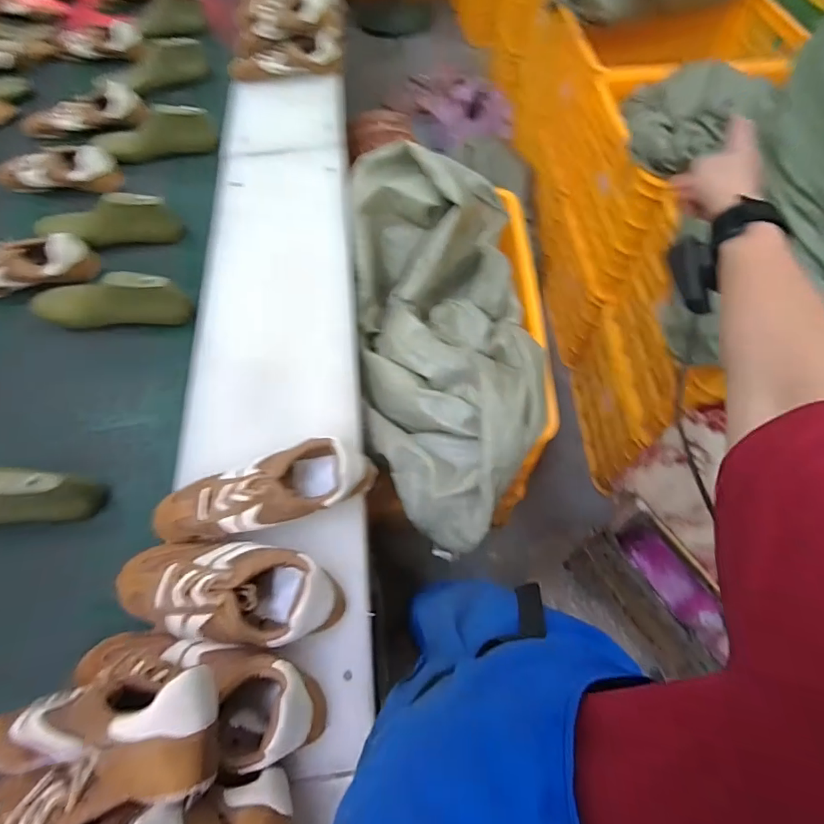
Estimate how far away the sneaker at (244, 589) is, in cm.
52.5
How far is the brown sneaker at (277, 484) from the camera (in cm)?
57.9
